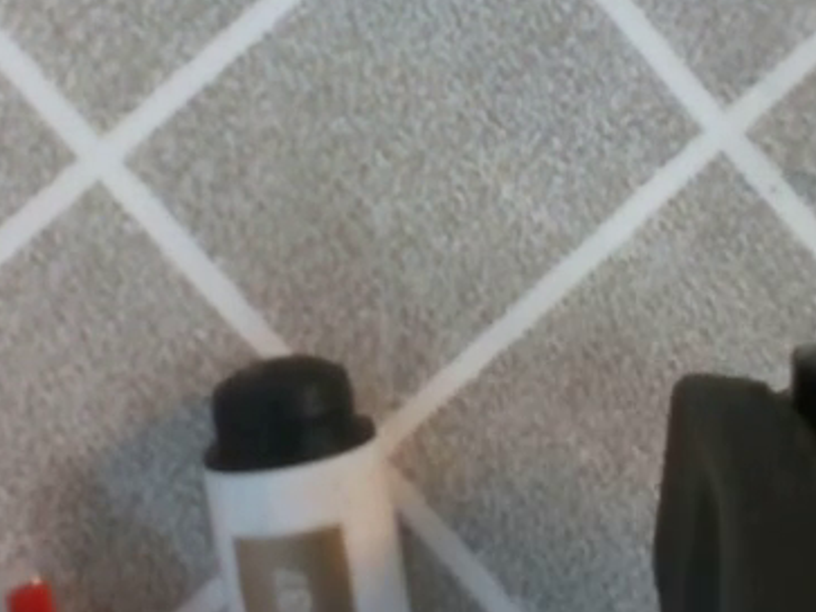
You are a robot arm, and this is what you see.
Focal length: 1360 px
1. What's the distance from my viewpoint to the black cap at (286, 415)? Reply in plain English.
That's 11.9 centimetres.
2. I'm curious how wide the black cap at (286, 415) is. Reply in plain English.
Close to 1.3 centimetres.
